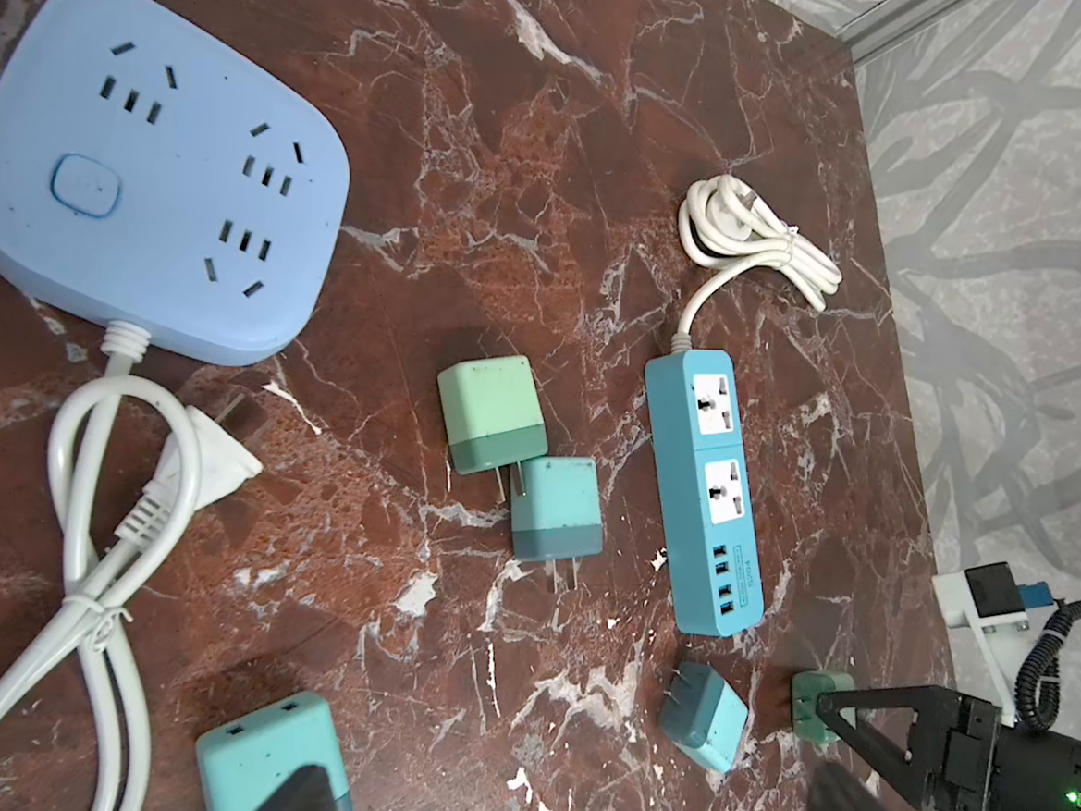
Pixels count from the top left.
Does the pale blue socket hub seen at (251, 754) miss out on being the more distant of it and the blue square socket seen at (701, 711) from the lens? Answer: yes
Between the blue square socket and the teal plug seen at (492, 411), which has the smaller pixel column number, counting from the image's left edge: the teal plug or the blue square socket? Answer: the teal plug
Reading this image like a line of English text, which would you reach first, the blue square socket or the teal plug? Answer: the teal plug
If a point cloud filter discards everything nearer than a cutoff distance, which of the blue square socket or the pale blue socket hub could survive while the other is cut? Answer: the blue square socket
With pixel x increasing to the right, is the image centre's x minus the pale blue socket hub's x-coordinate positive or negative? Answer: positive
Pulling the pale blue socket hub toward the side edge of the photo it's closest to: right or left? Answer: left
